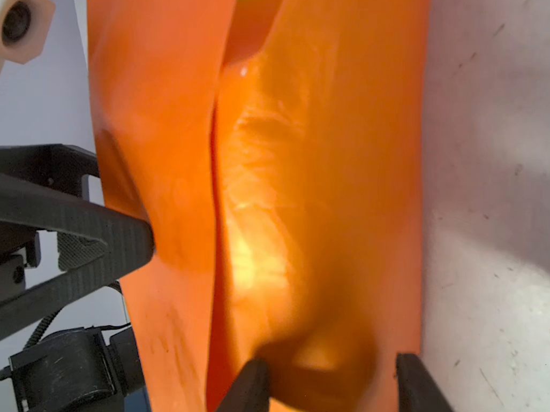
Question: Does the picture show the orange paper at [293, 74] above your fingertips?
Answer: Yes.

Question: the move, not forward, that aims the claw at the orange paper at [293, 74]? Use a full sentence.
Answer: Along its own axes, the gripper should go toward the orange paper at [293, 74] by 0.8 cm to the left and 7.0 cm up.

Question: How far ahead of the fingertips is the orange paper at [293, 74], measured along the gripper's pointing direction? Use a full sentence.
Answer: The forward offset of the orange paper at [293, 74] from the gripper's fingertips along the approach axis is 1.6 cm.

